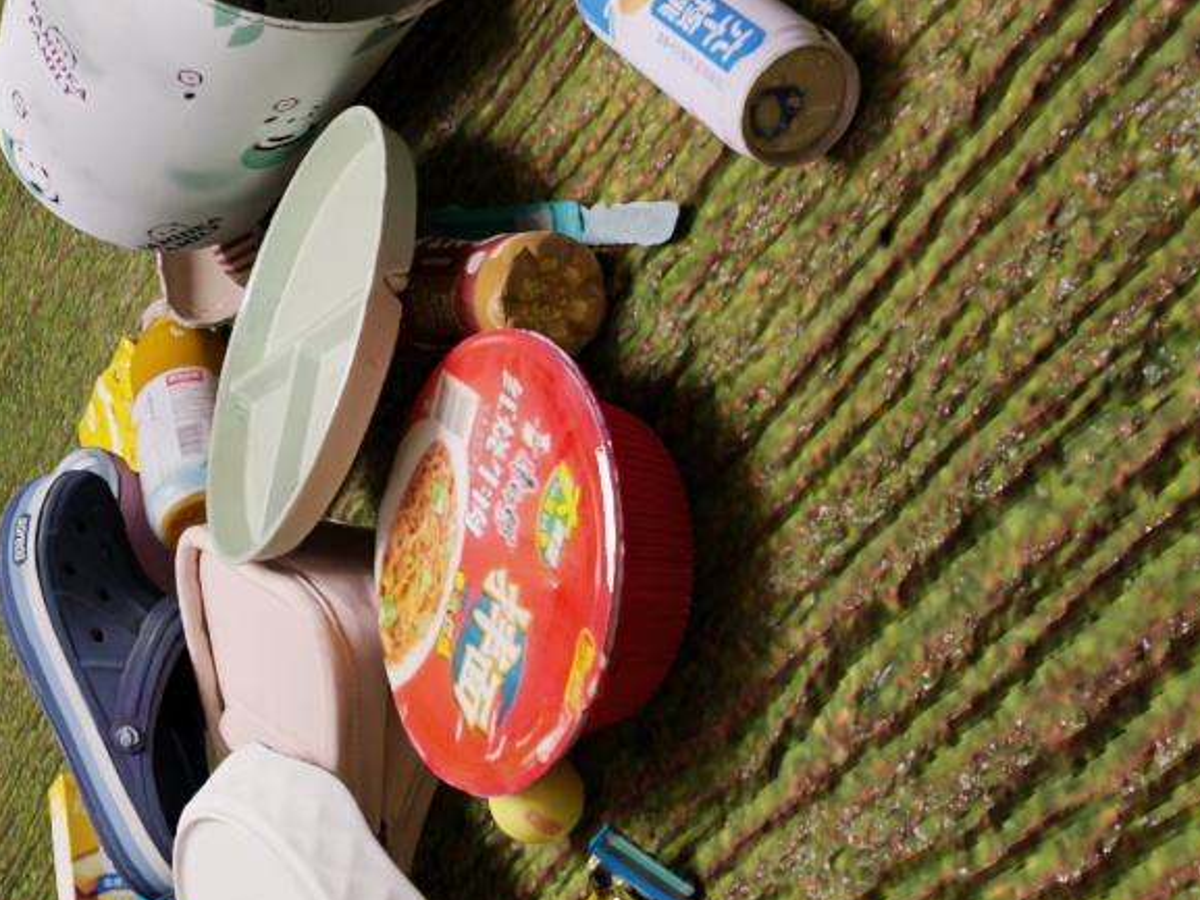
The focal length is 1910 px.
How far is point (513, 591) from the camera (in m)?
0.764
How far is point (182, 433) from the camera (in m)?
1.113
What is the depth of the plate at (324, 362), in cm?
92.0
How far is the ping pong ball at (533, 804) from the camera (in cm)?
80.8
